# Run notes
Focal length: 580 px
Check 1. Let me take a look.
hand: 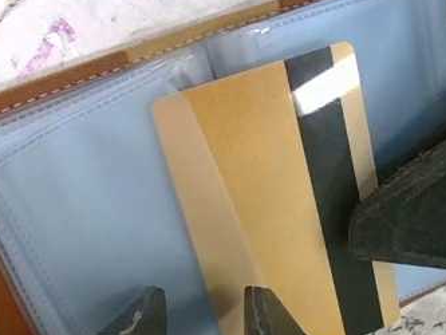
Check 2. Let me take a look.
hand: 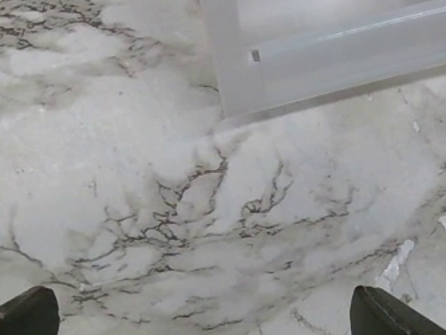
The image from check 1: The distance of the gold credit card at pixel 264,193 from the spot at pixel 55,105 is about 6 centimeters.
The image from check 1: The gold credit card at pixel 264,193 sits 15 centimeters from the camera.
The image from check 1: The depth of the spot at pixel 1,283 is 13 centimeters.
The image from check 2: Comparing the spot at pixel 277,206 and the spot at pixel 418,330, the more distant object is the spot at pixel 277,206.
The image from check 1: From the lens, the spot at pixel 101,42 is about 14 centimeters away.
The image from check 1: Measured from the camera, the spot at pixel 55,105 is 13 centimeters away.
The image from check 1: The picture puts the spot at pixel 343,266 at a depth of 16 centimeters.
